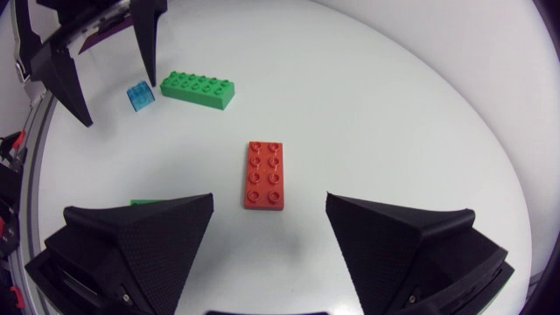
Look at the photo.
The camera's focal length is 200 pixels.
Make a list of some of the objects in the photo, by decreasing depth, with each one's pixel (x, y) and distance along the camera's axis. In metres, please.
green toy brick: [215, 93]; 0.207 m
translucent blue toy brick: [140, 95]; 0.205 m
red toy brick: [264, 178]; 0.165 m

